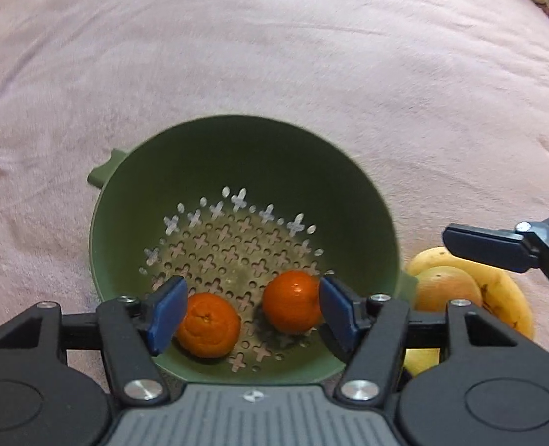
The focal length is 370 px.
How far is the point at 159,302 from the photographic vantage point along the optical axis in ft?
0.370

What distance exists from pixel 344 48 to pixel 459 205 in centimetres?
29.8

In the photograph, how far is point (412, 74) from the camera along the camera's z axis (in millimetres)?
494

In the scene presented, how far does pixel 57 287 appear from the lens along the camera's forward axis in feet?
0.843

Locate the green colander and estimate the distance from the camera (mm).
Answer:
[133,240], 255 mm

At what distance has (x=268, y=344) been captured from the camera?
26.7 cm

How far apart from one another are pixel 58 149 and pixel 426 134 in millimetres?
424

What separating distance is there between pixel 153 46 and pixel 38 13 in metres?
0.294

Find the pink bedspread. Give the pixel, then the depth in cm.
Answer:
(251, 38), 48.7 cm

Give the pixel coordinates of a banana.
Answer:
[503, 289]

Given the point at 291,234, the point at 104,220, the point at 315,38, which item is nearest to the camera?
the point at 104,220

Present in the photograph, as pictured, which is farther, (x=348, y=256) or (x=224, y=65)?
(x=224, y=65)

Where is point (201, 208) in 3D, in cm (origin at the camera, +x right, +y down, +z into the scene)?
(-6.3, -1.2, 31.2)

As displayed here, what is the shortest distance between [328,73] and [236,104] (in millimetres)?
146

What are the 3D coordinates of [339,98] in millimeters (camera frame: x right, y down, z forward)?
(83, -153, 436)

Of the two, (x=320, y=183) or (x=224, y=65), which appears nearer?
(x=320, y=183)

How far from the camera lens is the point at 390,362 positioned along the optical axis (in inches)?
2.74

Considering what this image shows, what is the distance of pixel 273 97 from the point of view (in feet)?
1.375

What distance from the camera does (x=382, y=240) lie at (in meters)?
0.252

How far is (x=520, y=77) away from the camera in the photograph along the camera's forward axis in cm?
57.4

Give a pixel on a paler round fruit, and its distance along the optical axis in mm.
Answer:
(448, 289), 242 mm
